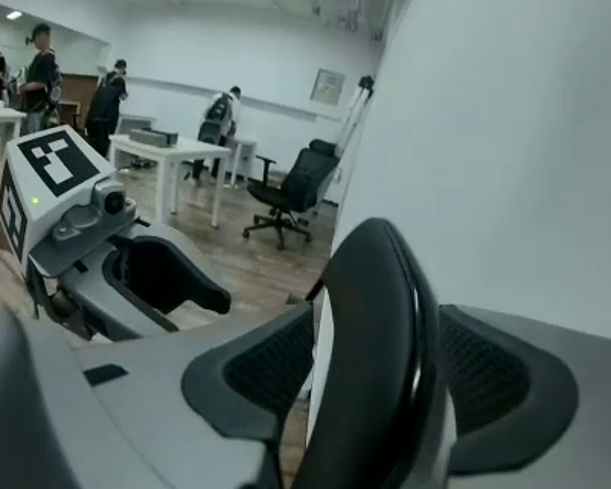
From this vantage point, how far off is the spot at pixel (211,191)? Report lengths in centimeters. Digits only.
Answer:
353
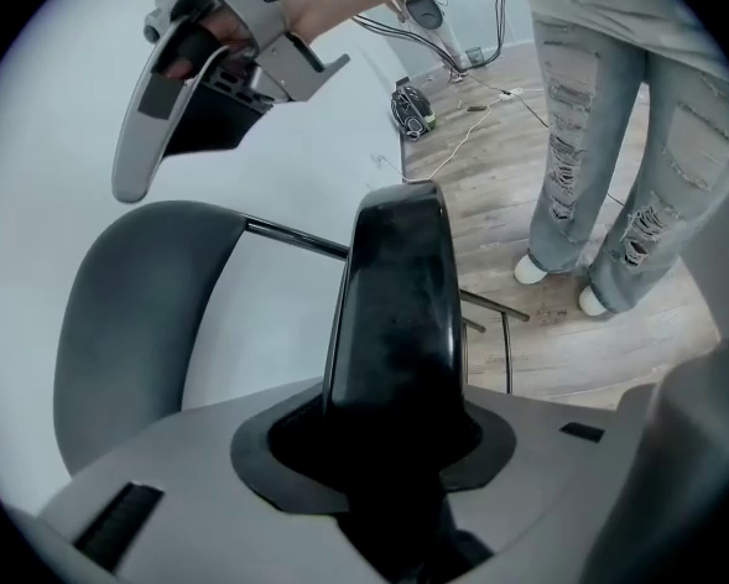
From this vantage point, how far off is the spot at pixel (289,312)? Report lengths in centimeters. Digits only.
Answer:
38
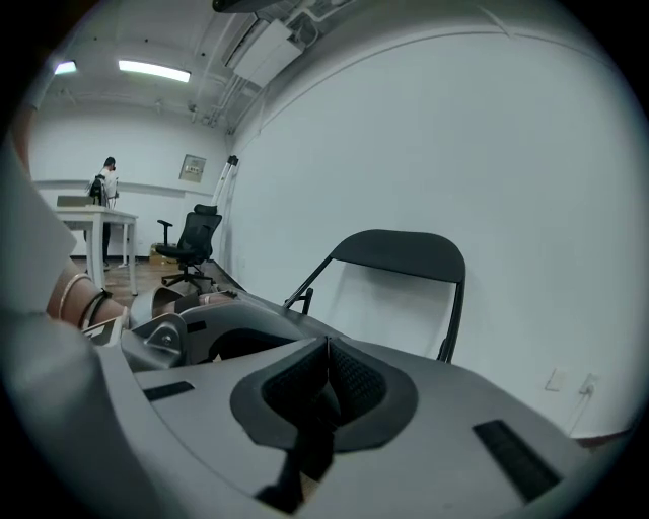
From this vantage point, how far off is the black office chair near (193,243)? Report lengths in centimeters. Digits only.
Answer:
163
